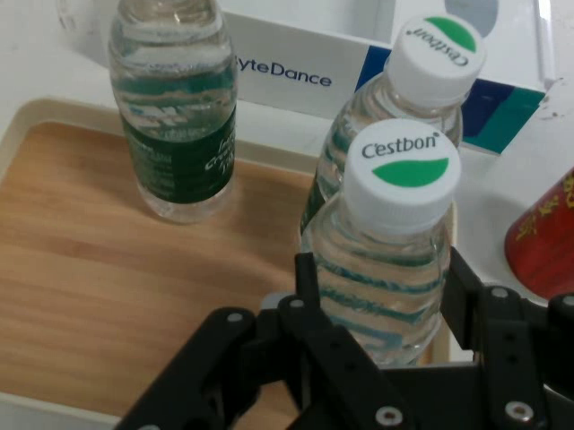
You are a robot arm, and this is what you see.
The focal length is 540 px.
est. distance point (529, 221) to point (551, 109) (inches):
5.9
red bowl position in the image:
not in this picture
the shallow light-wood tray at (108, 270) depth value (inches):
12.5
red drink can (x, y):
(547, 243)
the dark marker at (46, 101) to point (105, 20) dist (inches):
not in this picture
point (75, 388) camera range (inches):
11.2
